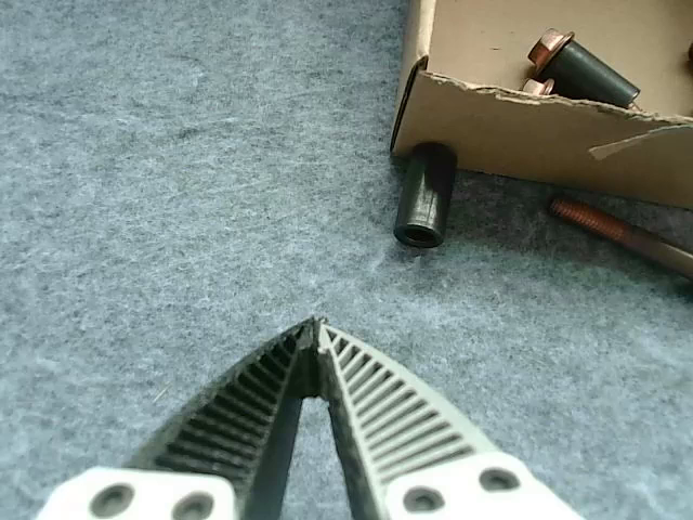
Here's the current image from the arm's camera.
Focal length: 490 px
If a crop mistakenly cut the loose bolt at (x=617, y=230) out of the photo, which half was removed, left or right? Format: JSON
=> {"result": "right"}
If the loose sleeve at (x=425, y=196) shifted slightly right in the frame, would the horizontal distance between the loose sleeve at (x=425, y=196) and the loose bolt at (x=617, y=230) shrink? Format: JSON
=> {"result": "yes"}
